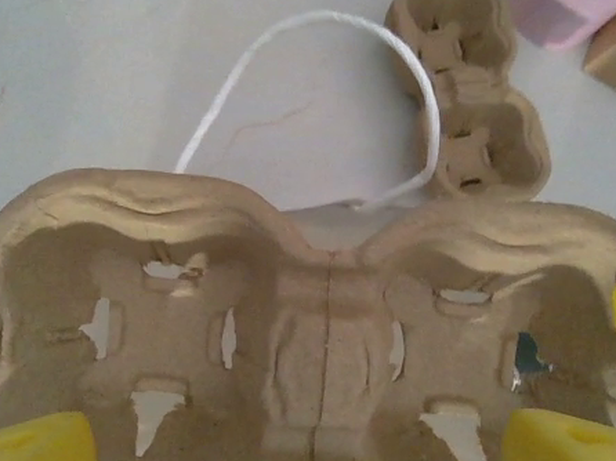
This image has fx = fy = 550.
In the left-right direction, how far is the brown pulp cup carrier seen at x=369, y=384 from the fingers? 2 centimetres right
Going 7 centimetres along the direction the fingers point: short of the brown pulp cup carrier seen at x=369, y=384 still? nope
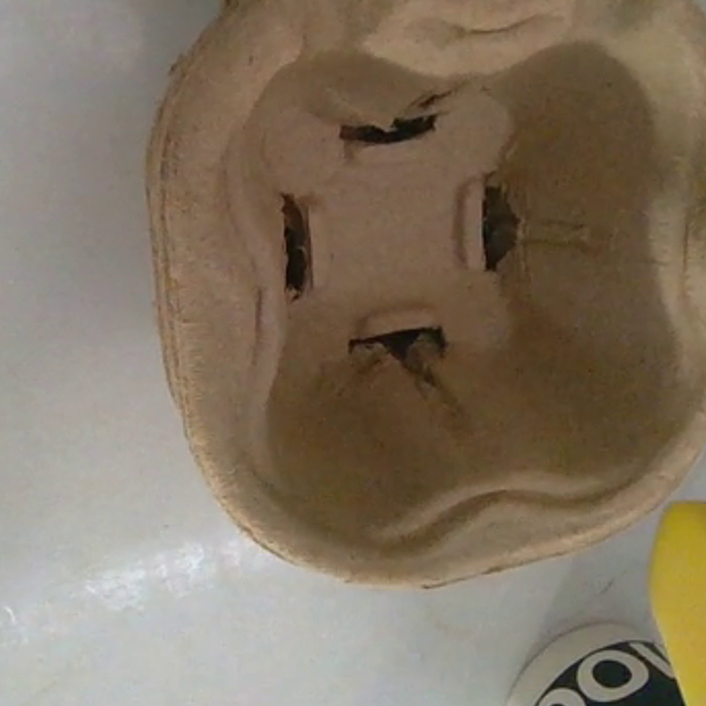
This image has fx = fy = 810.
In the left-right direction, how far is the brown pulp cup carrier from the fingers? 4 centimetres right
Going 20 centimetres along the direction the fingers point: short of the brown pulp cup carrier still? nope
